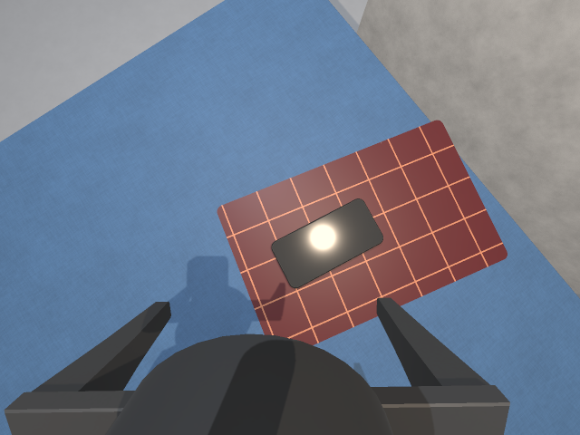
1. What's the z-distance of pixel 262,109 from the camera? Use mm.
Its depth is about 406 millimeters.
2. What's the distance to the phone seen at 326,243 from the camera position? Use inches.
Depth: 14.8 inches.
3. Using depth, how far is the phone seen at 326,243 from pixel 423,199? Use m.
~0.161 meters
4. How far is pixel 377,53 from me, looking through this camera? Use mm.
Pixel 377,53 sits about 784 millimeters away.
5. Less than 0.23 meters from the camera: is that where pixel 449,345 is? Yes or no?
No.
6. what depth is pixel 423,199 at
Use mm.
Its depth is about 396 millimeters.
